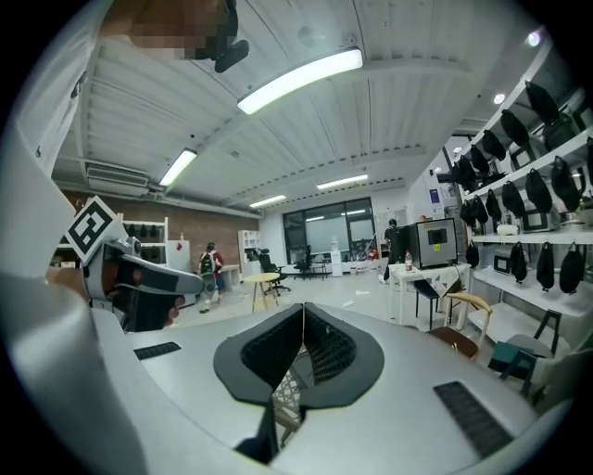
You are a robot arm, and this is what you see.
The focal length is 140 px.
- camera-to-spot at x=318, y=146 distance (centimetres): 230
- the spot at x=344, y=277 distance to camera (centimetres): 402
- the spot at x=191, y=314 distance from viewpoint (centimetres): 207
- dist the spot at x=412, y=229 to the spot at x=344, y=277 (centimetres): 306
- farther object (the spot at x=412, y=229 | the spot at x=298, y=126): spot at x=298, y=126
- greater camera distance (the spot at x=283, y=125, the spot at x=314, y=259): spot at x=314, y=259
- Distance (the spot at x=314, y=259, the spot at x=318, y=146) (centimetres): 337
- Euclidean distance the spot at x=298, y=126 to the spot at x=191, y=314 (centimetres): 381
